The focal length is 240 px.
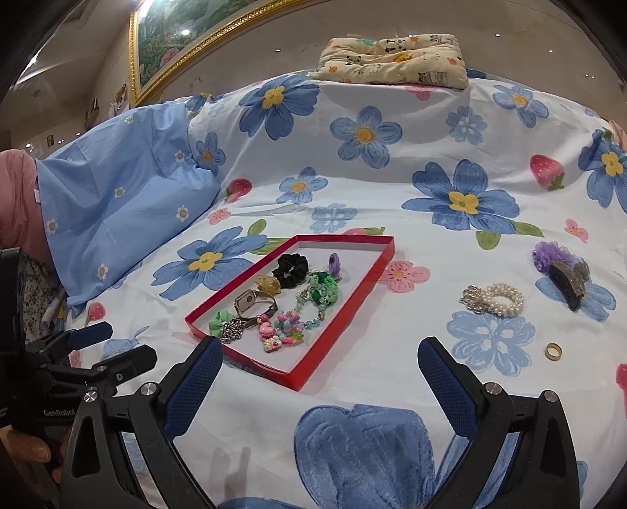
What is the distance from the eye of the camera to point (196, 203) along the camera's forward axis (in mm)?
705

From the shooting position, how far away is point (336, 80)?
523 mm

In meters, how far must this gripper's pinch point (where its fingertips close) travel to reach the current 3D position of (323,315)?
0.164

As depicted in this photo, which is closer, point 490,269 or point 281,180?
point 490,269

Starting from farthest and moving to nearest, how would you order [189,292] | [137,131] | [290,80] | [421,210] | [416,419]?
[137,131], [290,80], [421,210], [189,292], [416,419]

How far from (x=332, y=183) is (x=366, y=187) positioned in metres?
0.090

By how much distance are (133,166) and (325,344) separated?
0.932 m

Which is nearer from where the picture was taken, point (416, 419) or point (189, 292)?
point (416, 419)

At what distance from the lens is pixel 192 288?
1.388ft

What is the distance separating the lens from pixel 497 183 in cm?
45.5

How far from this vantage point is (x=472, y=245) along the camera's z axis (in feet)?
1.146

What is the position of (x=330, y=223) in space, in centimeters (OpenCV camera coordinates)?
(2.7, -10.4, 54.7)

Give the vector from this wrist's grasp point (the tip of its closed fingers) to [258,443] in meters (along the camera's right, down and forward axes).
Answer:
(-0.047, 0.097, 0.017)

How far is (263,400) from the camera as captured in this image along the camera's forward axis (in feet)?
0.559

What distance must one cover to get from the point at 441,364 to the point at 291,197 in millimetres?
608

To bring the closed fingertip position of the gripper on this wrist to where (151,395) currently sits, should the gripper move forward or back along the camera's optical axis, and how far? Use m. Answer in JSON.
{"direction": "back", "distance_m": 0.070}

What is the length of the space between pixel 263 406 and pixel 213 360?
96 mm

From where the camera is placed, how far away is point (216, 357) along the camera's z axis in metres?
0.100

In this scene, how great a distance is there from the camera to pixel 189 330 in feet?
1.049

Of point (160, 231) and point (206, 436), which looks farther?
point (160, 231)

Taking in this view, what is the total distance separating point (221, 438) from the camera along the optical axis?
0.487 feet

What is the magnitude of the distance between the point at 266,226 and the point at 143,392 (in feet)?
1.819

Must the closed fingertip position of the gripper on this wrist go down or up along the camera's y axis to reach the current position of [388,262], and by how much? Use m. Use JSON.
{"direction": "up", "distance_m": 0.047}

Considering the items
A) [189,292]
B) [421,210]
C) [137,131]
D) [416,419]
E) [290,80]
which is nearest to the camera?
[416,419]

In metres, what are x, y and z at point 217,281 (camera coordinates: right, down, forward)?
(-0.187, 0.024, 0.420)

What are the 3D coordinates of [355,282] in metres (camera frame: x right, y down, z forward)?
(0.054, 0.019, 0.348)

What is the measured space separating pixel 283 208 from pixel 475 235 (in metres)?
0.457
